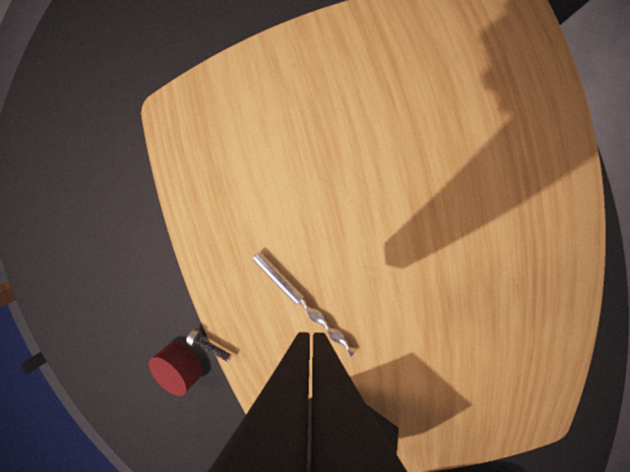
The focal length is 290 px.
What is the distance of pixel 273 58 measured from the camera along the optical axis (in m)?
0.152

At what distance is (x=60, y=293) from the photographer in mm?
292

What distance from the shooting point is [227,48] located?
0.157 meters

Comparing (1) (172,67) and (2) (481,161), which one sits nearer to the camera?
(2) (481,161)

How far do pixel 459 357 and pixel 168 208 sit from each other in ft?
0.765

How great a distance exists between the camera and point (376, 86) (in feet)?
0.466

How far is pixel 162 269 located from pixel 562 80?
320mm

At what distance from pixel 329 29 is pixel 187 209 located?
0.501ft

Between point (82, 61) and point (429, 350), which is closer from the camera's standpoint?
point (429, 350)

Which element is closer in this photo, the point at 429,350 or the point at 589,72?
the point at 429,350

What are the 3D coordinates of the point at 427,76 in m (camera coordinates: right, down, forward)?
(0.062, -0.088, 0.133)

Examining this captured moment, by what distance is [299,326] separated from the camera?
7.45 inches

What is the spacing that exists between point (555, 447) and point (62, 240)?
60.6cm

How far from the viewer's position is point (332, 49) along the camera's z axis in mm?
143

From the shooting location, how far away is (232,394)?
0.753 feet

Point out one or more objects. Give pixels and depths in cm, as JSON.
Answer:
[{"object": "cap", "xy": [175, 368], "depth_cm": 20.4}, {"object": "bolt", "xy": [208, 345], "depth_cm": 20.5}]

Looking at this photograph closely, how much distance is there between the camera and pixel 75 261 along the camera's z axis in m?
0.258

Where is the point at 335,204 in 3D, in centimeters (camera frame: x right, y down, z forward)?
(1.2, -1.8, 16.4)
